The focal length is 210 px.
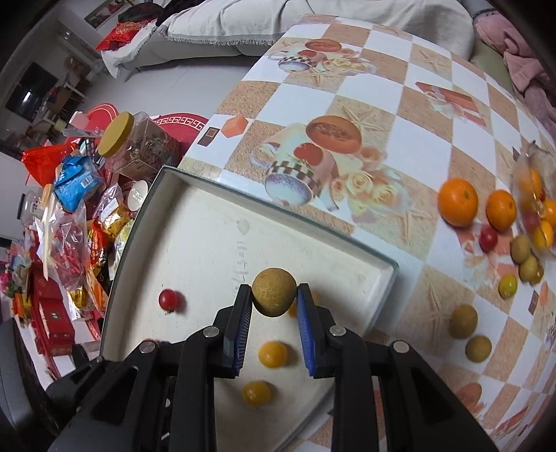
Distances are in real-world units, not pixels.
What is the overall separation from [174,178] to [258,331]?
0.532 ft

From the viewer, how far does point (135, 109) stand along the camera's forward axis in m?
1.265

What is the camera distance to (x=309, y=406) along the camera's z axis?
0.138 m

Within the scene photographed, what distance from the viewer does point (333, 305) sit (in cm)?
15.0

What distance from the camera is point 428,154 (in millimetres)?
150

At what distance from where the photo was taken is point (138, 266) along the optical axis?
0.194 metres

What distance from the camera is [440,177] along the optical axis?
14.5 centimetres

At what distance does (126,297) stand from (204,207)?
135mm

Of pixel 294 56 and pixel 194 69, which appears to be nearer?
pixel 294 56

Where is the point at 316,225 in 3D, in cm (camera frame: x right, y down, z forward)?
(2.8, -0.7, 13.5)

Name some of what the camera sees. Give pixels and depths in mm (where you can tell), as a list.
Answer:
- checkered worktop [410,139]: 157 mm
- glass bowl [537,195]

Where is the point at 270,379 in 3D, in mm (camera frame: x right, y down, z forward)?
(-2, 118, 149)

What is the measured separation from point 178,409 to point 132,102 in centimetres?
217.3

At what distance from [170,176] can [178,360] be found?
0.172 m

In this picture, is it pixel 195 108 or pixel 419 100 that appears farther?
pixel 195 108

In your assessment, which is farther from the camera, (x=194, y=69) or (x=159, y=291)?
(x=194, y=69)

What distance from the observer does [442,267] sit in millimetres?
134

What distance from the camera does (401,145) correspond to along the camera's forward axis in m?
0.159
